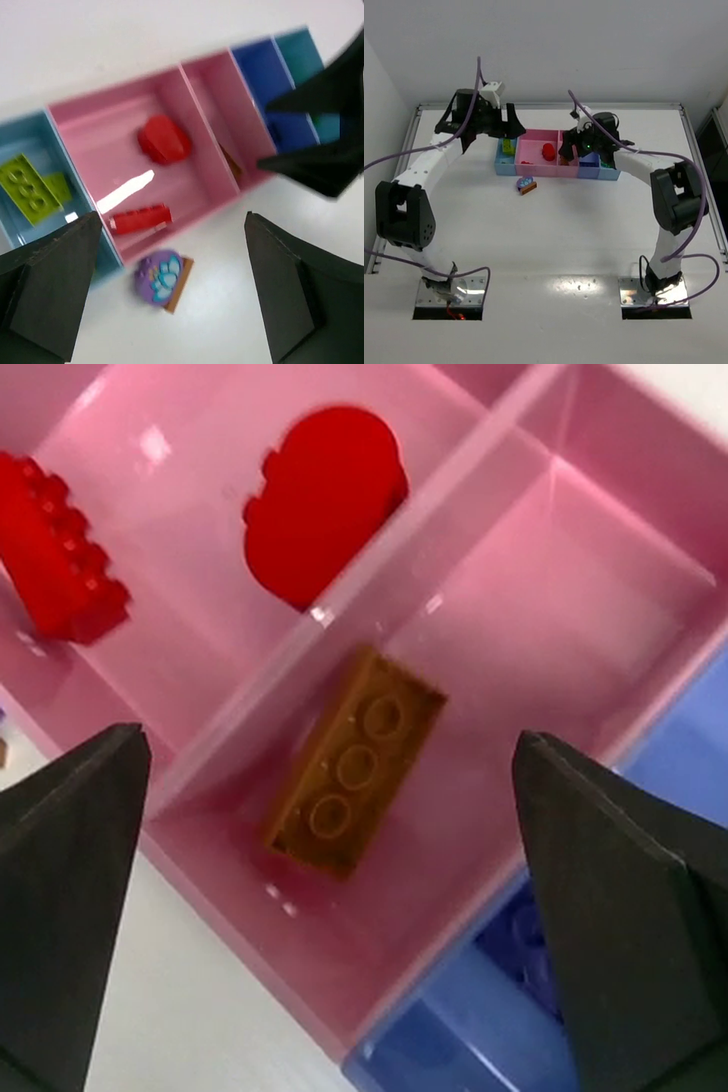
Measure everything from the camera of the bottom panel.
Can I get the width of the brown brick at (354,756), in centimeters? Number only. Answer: 3.2
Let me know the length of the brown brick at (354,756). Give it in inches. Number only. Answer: 2.7
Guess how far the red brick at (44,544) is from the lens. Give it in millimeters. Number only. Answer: 253
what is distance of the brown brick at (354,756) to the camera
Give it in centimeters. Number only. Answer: 24.8
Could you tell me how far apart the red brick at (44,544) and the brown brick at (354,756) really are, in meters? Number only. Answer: 0.120
